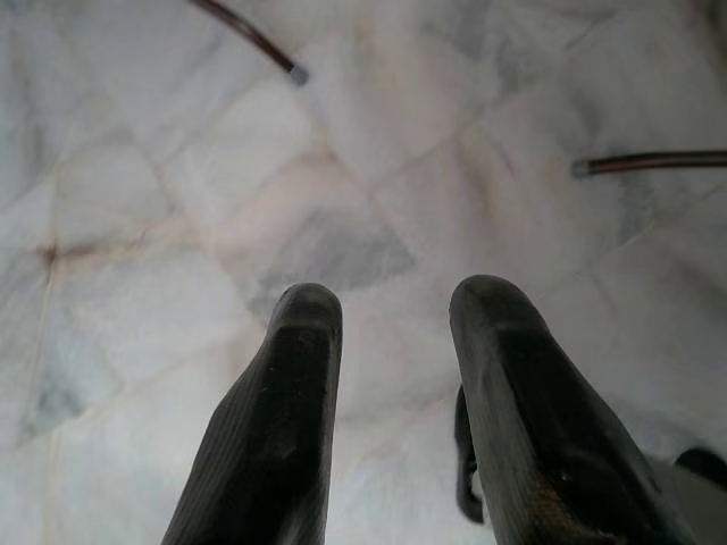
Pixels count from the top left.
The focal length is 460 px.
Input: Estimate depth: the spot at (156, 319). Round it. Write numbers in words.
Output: seventy-one centimetres
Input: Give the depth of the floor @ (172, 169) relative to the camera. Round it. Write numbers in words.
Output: seventy-five centimetres
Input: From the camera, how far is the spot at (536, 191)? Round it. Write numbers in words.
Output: sixty-eight centimetres
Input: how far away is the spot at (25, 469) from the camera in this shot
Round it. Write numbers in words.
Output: seventy centimetres
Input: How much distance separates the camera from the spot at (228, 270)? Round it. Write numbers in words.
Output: seventy centimetres
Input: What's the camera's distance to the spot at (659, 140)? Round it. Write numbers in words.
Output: seventy-two centimetres
